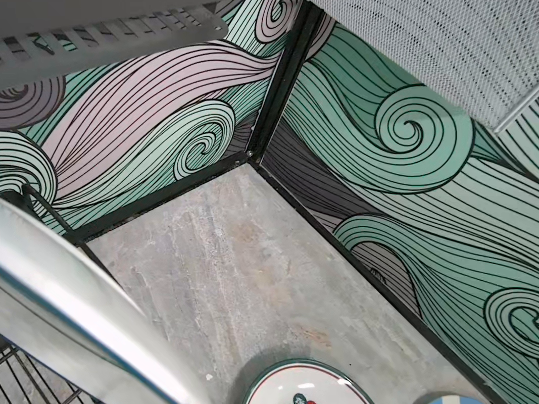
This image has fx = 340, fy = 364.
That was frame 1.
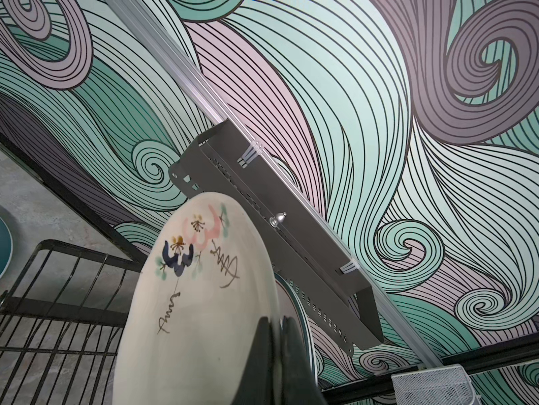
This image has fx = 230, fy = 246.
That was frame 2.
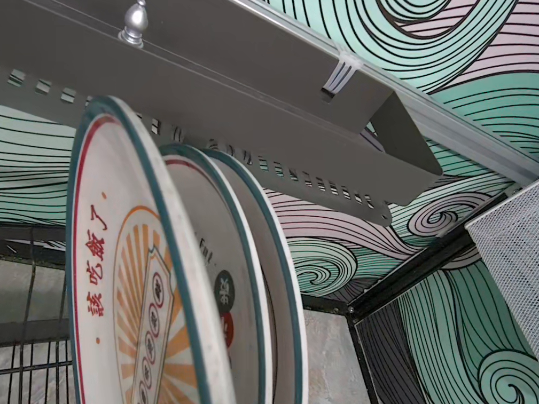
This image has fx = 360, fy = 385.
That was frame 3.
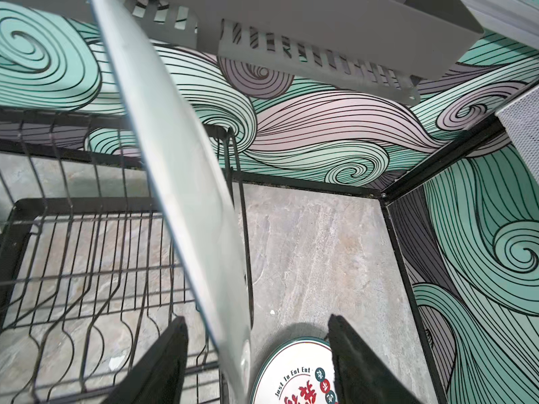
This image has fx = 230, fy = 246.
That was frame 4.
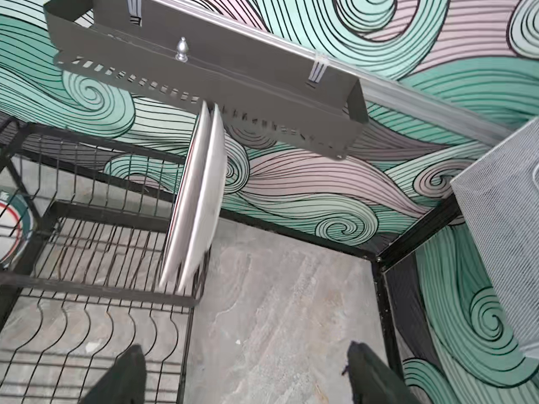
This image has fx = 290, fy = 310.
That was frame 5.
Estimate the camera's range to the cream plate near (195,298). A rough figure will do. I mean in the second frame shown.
155 millimeters
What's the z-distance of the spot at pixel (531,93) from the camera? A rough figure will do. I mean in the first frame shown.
402 millimeters
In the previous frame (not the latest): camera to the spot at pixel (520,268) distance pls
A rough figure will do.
414 millimeters
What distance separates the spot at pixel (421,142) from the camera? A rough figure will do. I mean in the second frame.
347 millimeters
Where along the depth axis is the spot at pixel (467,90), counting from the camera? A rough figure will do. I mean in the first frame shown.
446 millimeters
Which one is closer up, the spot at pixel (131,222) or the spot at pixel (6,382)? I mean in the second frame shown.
the spot at pixel (6,382)
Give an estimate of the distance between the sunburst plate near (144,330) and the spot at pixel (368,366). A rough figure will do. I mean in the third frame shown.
660 millimeters
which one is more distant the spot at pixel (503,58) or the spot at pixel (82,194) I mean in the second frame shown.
the spot at pixel (82,194)
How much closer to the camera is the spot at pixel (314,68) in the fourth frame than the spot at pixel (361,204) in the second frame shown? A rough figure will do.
228 millimeters
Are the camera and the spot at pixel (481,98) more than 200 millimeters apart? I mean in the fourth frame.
yes
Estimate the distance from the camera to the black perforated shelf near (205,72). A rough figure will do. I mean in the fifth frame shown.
318 millimeters
